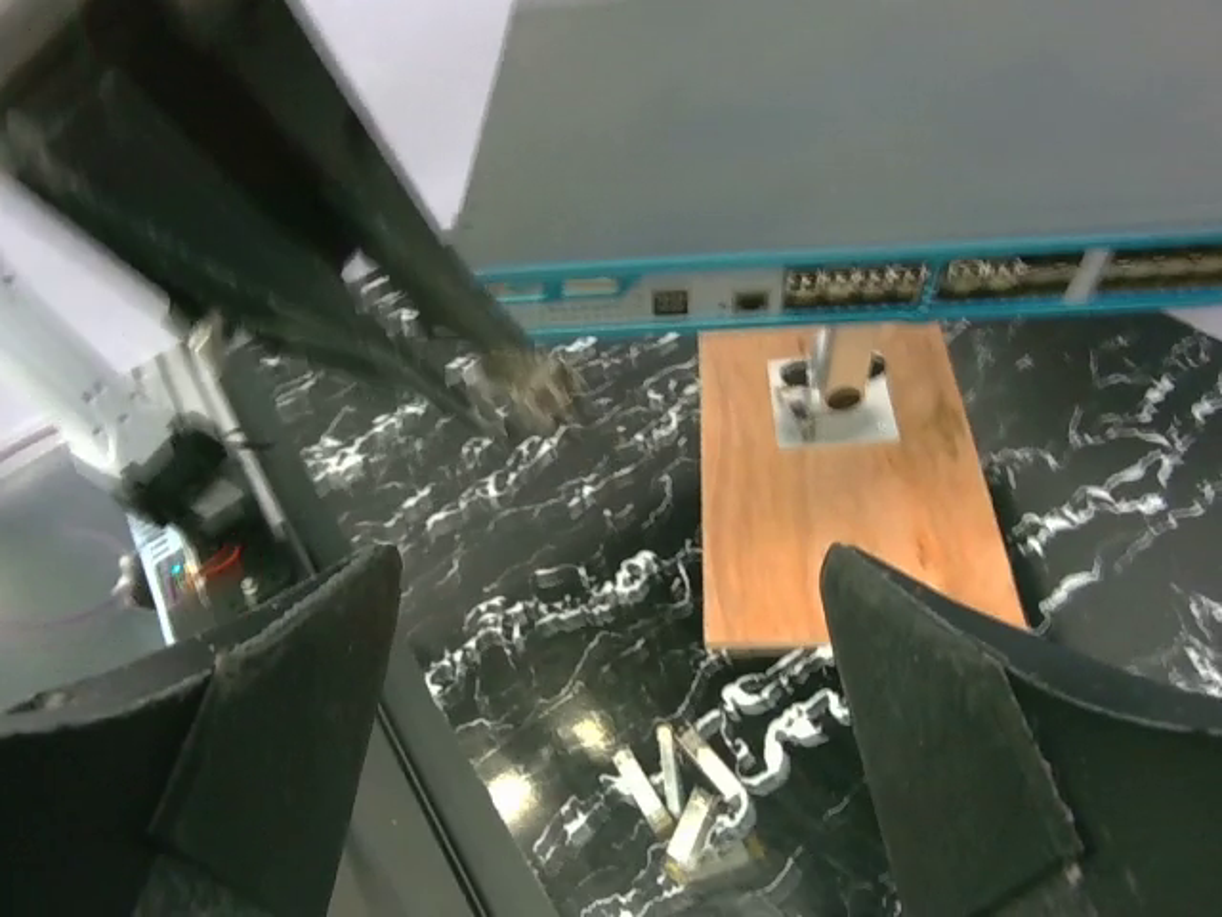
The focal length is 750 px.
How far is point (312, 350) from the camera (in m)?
0.179
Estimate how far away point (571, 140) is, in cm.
38.0
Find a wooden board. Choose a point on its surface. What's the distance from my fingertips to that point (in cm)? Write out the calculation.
Where the fingertips would meet: at (609, 564), depth ~ 14.9 cm
Wooden board: at (905, 501), depth ~ 58.4 cm
Ahead = object depth - fingertip depth = 58.4 - 14.9 = 43.5 cm
Right of the fingertips ~ 22.7 cm
Down from the fingertips ~ 0.8 cm
Distance = sqrt(ahead**2 + right**2 + down**2) = sqrt(43.5**2 + 22.7**2 + 0.8**2) = 49.1 cm
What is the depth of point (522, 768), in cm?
52.9
